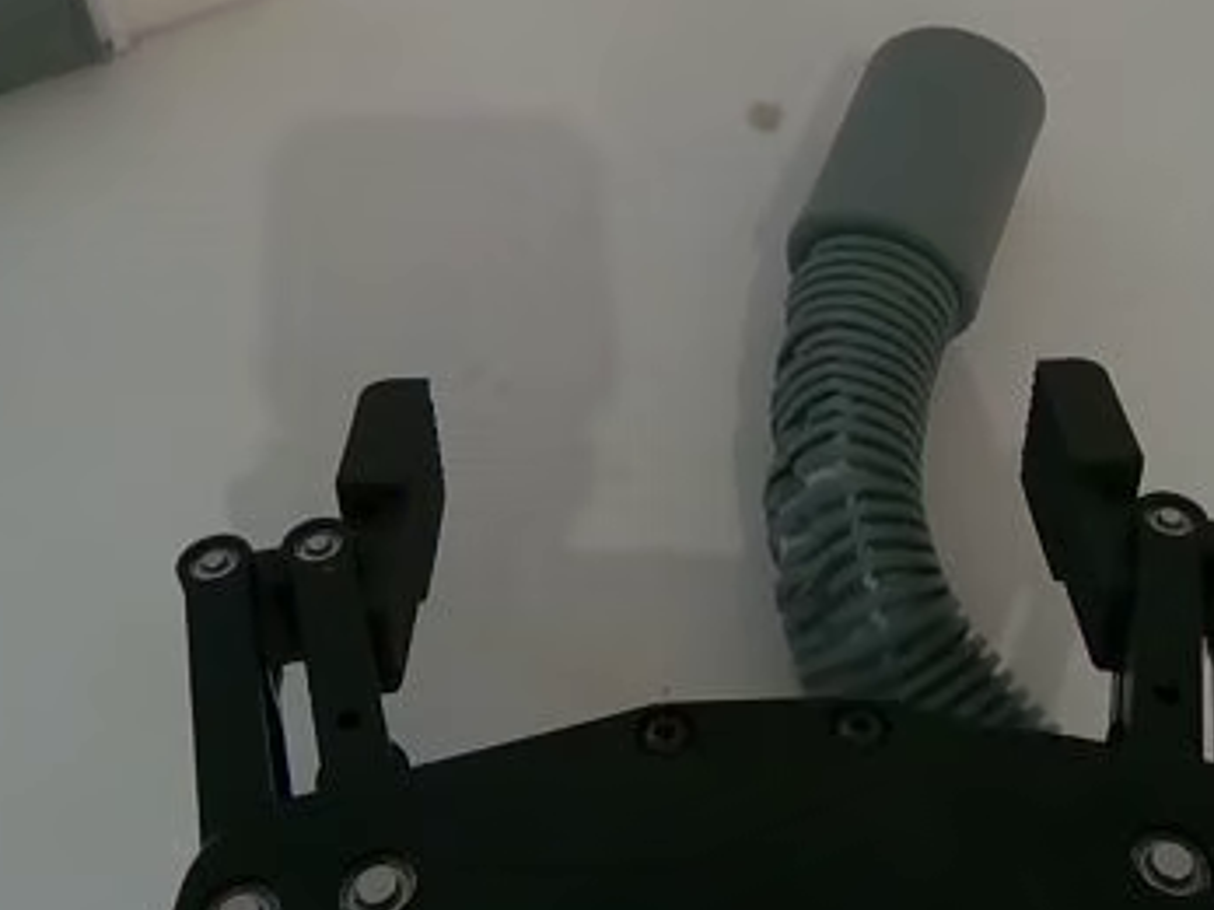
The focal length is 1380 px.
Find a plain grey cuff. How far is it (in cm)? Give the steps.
Position in the image: (932, 141)
Opposite edges: (838, 126), (1012, 199)
Span in pixels = √((1012 - 838)² + (199 - 126)²) = 189 px
Actual span ≈ 2.6 cm
Depth = focal length × actual span / span in pixels = 1380 × 2.6 / 189 = 19.0 cm
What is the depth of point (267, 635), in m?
0.14
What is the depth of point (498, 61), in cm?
21.5
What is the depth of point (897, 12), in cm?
23.0
